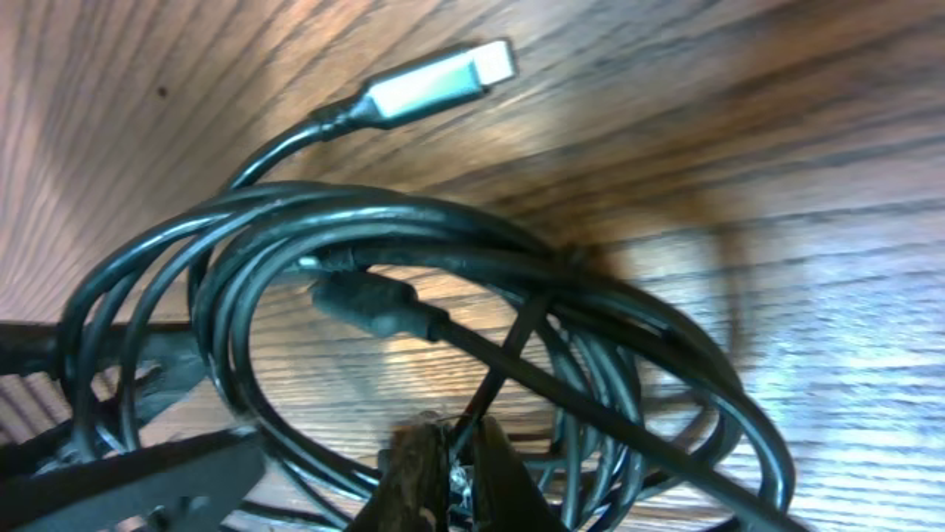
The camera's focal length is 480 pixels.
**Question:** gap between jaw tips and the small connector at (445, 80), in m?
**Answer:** 0.074

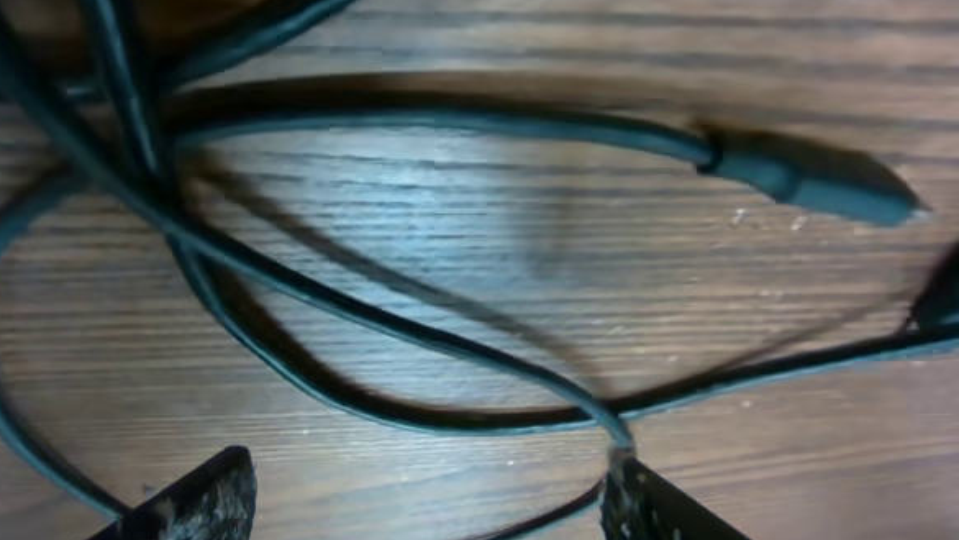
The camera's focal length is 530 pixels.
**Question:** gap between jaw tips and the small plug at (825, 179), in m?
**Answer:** 0.078

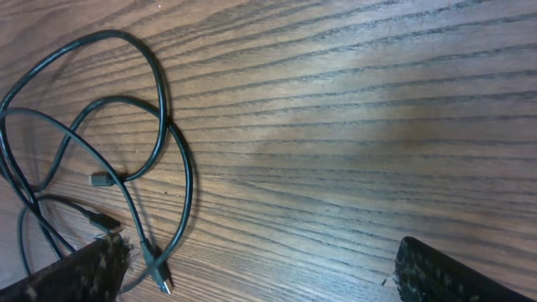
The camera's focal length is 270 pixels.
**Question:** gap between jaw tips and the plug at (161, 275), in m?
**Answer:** 0.164

